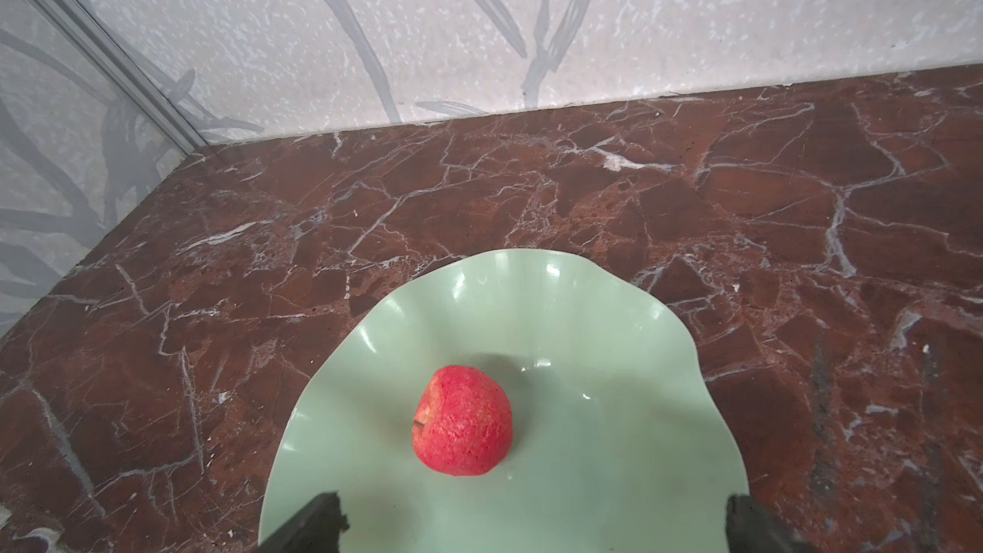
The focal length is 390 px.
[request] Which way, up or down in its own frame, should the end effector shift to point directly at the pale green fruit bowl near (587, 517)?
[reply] It's down.
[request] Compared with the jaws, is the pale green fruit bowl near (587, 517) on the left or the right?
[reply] Right!
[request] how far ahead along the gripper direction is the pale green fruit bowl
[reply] 73 mm more.
